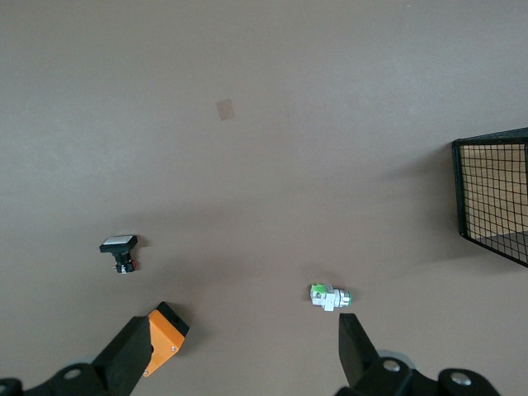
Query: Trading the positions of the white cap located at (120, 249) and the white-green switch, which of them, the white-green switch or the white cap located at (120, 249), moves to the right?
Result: the white cap
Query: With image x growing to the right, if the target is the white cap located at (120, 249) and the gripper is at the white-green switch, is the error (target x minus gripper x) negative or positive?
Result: negative
